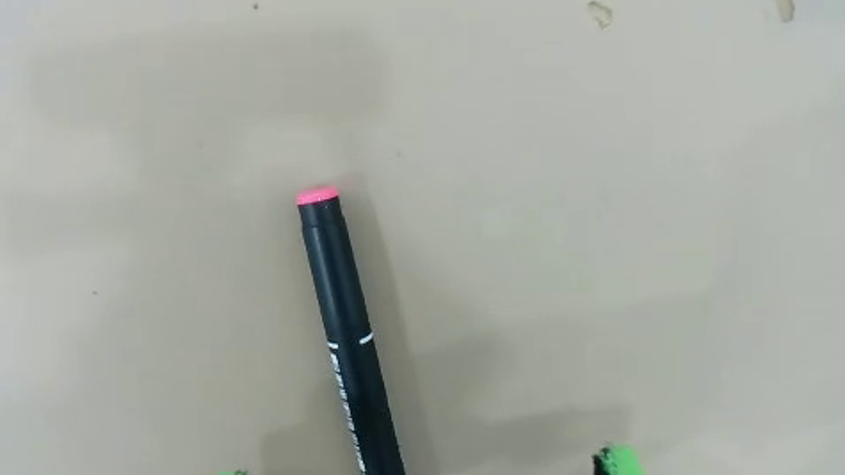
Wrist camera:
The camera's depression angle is 77 degrees.
